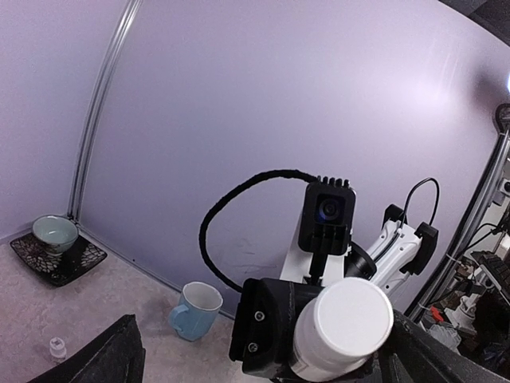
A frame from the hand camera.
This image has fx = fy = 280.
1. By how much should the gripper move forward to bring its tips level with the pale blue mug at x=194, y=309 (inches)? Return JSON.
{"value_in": 10.8}
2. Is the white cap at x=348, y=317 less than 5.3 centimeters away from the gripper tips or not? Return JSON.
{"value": true}
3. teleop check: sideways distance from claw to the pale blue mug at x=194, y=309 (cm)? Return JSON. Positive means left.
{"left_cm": 11.2}
